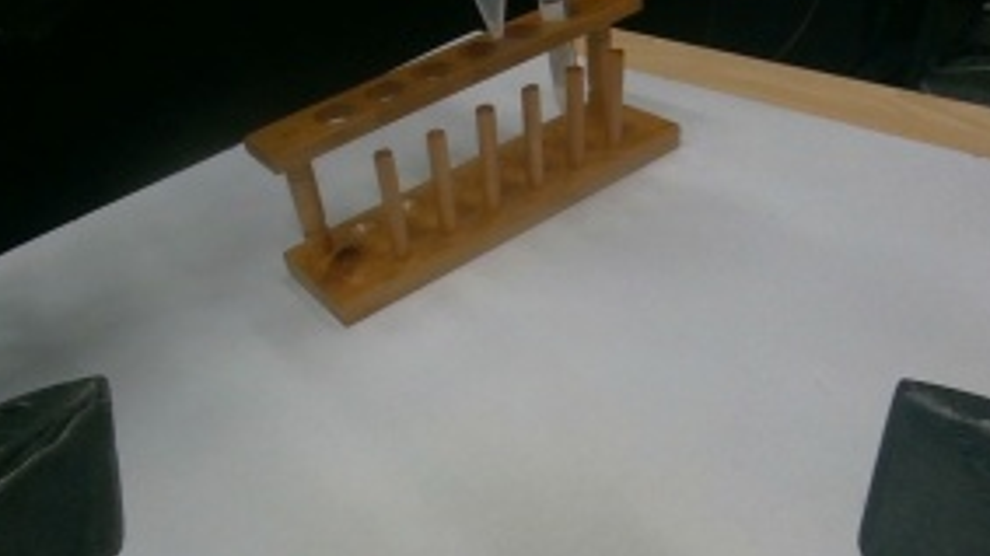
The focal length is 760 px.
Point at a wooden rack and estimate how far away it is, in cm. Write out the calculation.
Position in the image: (365, 260)
Edge pixels: (431, 57), (510, 236)
Size in the image = √((510 - 431)² + (236 - 57)²) = 196 px
Physical size ≈ 10.2 cm
Distance = focal length × physical size / size in the image = 760 × 10.2 / 196 = 39.6 cm
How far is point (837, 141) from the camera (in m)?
0.434
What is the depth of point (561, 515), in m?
0.282
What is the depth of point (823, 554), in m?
0.254
